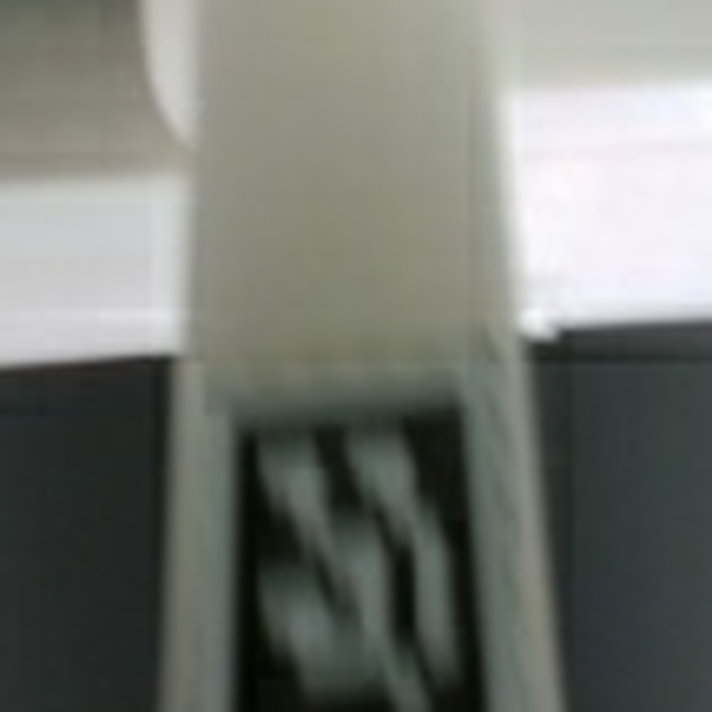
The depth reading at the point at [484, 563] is 8.4 cm.
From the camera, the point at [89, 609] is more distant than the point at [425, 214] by 14.2 cm.
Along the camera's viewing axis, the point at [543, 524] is 23.3 cm out.
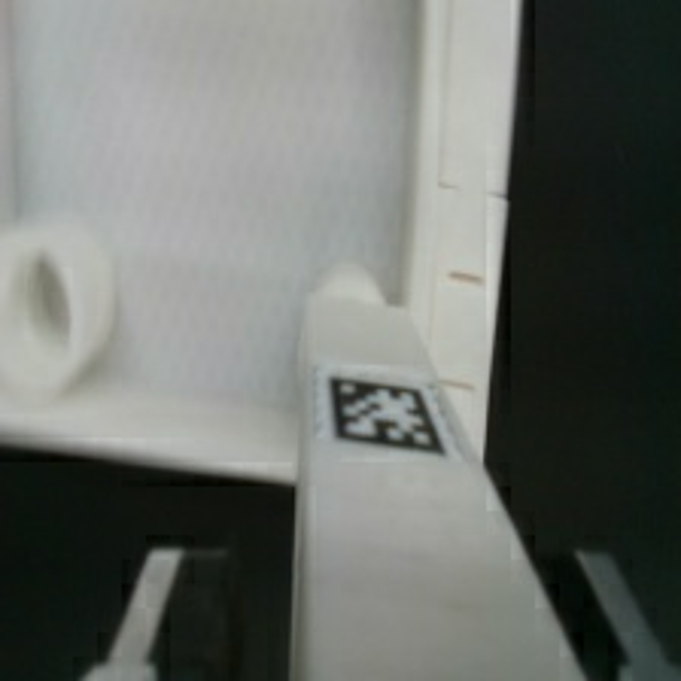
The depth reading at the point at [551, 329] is 18.7 cm.
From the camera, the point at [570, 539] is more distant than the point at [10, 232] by 4.2 cm.
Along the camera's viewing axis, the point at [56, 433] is 15.7 cm out.
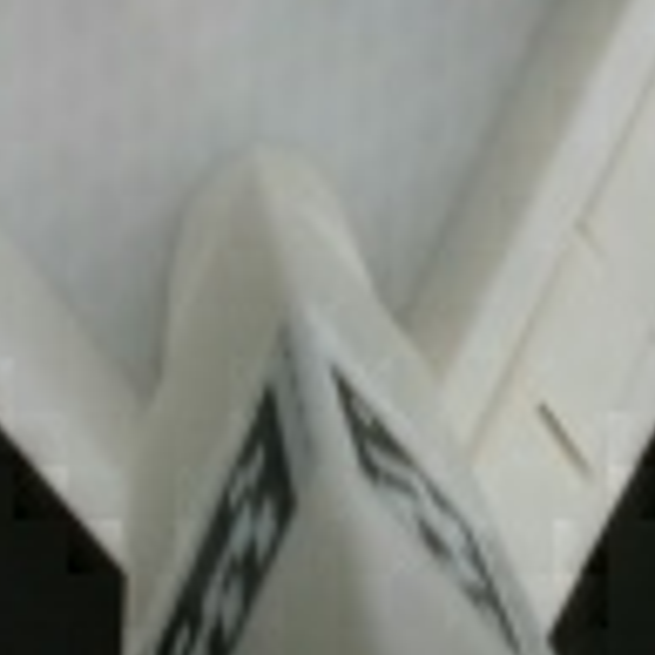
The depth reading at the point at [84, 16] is 16.6 cm.
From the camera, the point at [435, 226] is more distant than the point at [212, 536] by 7.7 cm.
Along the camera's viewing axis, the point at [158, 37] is 16.8 cm out.
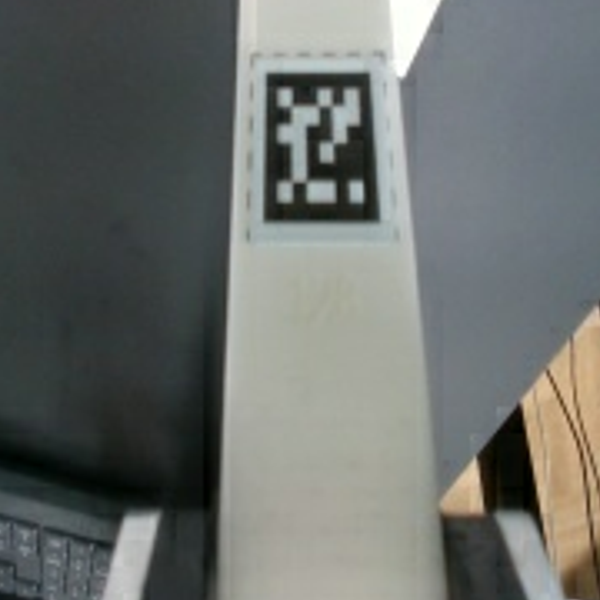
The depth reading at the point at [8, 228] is 27.6 cm.
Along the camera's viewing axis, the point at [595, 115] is 24.8 cm out.
